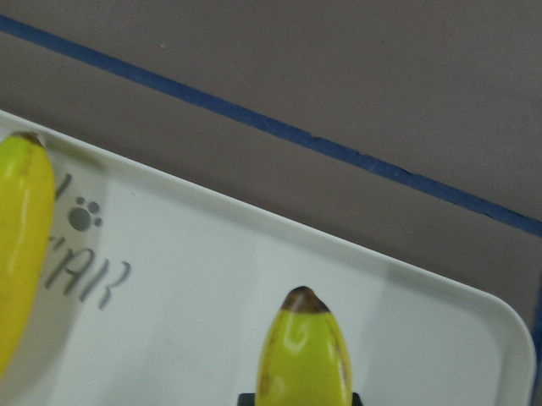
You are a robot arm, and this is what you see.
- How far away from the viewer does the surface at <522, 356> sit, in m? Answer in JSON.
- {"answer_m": 0.229}
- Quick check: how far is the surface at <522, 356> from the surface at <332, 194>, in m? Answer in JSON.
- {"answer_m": 0.145}
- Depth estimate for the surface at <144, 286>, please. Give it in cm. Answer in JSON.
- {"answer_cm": 22.8}
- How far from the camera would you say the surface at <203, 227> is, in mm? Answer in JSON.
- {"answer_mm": 235}
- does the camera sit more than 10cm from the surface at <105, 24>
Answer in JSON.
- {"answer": true}
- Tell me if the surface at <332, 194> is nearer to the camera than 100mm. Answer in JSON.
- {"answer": false}
